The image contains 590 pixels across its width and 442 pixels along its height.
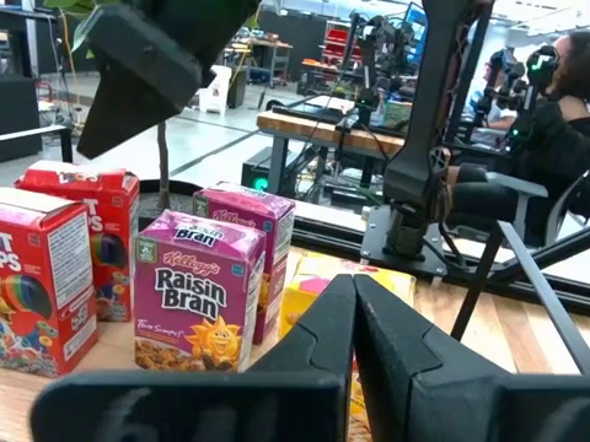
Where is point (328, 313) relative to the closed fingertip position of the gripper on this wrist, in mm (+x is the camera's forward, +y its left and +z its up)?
(-30, 10, 2)

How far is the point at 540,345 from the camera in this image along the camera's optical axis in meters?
0.467

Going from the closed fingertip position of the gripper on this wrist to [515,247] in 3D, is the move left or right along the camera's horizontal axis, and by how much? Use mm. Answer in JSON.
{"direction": "right", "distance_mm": 138}

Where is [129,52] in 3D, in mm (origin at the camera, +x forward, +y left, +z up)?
(198, 80, 82)

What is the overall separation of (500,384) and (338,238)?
59.5cm

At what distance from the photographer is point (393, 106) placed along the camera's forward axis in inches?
64.80

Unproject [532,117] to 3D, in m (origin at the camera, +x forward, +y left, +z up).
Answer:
(1.369, -0.853, 0.373)

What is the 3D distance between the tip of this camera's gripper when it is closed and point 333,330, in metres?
0.039

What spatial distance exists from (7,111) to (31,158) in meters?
0.362

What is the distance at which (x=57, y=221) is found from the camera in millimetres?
253

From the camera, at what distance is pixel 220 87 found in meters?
5.495

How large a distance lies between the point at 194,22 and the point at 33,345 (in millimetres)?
238

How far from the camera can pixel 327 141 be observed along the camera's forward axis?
5.136ft

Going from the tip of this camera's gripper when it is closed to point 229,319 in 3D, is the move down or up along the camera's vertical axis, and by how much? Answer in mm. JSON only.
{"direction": "down", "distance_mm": 43}

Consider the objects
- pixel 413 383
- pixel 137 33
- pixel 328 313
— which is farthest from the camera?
pixel 137 33

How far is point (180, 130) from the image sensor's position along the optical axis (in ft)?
15.179

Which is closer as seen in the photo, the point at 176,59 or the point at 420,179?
the point at 176,59

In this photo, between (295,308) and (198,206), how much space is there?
13.7cm

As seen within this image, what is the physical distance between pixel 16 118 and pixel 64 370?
3466mm

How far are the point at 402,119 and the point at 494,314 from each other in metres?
1.279

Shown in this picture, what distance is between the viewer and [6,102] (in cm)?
296.2

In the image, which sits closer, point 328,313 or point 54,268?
point 328,313

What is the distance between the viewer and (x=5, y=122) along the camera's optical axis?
2.982m

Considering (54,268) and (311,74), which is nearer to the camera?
(54,268)

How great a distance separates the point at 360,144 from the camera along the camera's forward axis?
1.529 meters

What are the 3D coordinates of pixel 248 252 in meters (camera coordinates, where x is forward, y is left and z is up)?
(0.243, 0.027, -0.019)

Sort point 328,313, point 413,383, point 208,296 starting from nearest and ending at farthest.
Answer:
point 413,383 → point 328,313 → point 208,296
